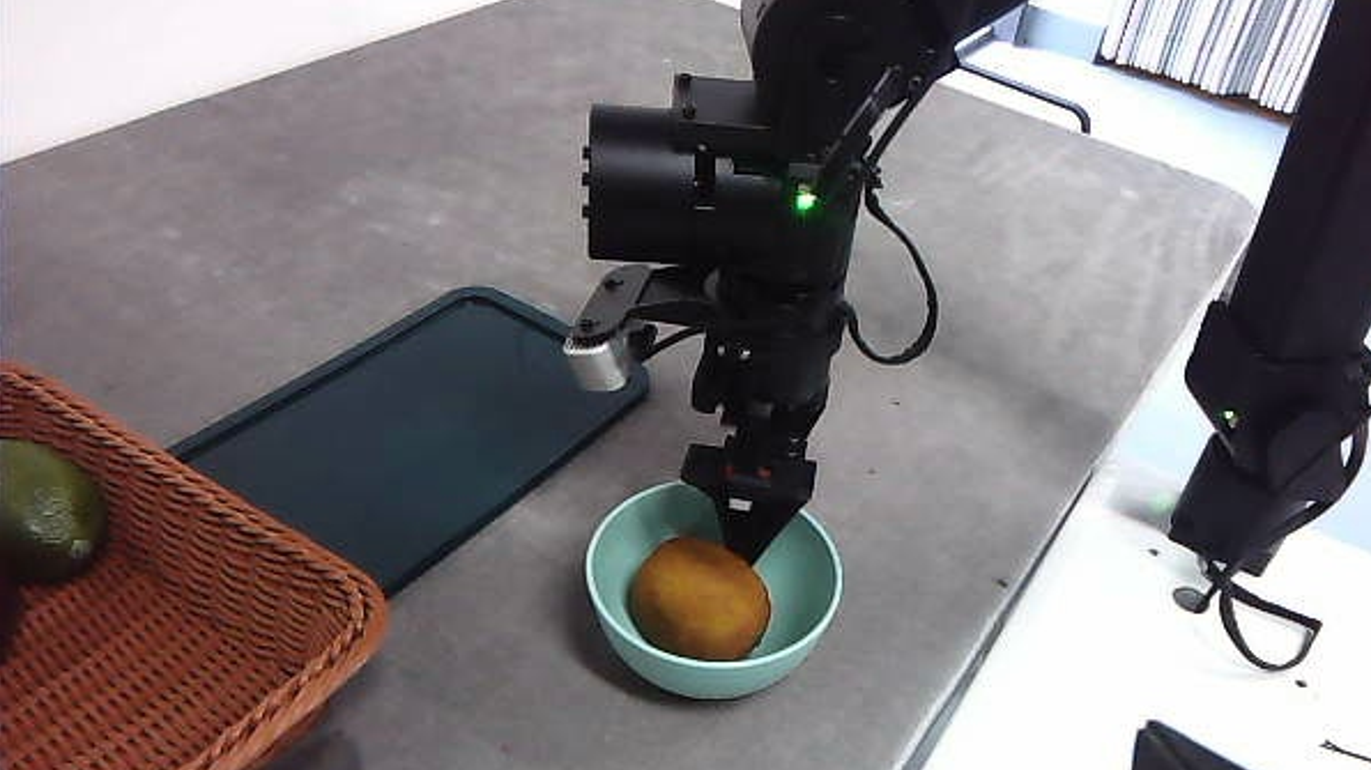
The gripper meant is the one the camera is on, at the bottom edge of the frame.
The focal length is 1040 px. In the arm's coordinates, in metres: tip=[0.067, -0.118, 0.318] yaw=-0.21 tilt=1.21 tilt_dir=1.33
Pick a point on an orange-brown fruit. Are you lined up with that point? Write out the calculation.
Orange-brown fruit: at (702, 598)
Where the gripper would land if lowered straight down: below the picture
Error right in the picture: about -0.005 m
Error up in the picture: about 0.265 m
Picture right, in the arm's axes = (cos(yaw), sin(yaw)) = (cos(-0.21), sin(-0.21)) = (0.978, -0.208)
Picture up, in the arm's axes = (-sin(yaw), cos(yaw)) = (0.208, 0.978)
Move = error right * picture right + error up * picture up = -0.005 * (0.978, -0.208) + 0.265 * (0.208, 0.978) = (0.050, 0.260) m
New position = tip + move = (0.067, -0.118) + (0.050, 0.260) = (0.117, 0.142) m
Length of the move = sqrt(0.050^2 + 0.260^2) = 0.265 m
Lined up (within 0.02 m)? 0.265 >= 0.02, so no
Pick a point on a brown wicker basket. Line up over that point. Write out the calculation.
Brown wicker basket: at (136, 642)
Where the gripper would land if lowered straight down: below the picture
Error right in the picture: about -0.258 m
Error up in the picture: about 0.243 m
Picture right, in the arm's axes = (cos(yaw), sin(yaw)) = (cos(-0.21), sin(-0.21)) = (0.978, -0.208)
Picture up, in the arm's axes = (-sin(yaw), cos(yaw)) = (0.208, 0.978)
Move = error right * picture right + error up * picture up = -0.258 * (0.978, -0.208) + 0.243 * (0.208, 0.978) = (-0.202, 0.291) m
New position = tip + move = (0.067, -0.118) + (-0.202, 0.291) = (-0.135, 0.173) m
Length of the move = sqrt((-0.202)^2 + 0.291^2) = 0.354 m
Lined up before the move (within 0.02 m)? 0.354 >= 0.02, so no
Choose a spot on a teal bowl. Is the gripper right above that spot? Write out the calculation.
Teal bowl: at (610, 630)
Where the gripper would land if lowered straight down: below the picture
Error right in the picture: about -0.046 m
Error up in the picture: about 0.245 m
Picture right, in the arm's axes = (cos(yaw), sin(yaw)) = (cos(-0.21), sin(-0.21)) = (0.978, -0.208)
Picture up, in the arm's axes = (-sin(yaw), cos(yaw)) = (0.208, 0.978)
Move = error right * picture right + error up * picture up = -0.046 * (0.978, -0.208) + 0.245 * (0.208, 0.978) = (0.006, 0.249) m
New position = tip + move = (0.067, -0.118) + (0.006, 0.249) = (0.073, 0.131) m
Length of the move = sqrt(0.006^2 + 0.249^2) = 0.249 m
Lined up (within 0.02 m)? 0.249 >= 0.02, so no
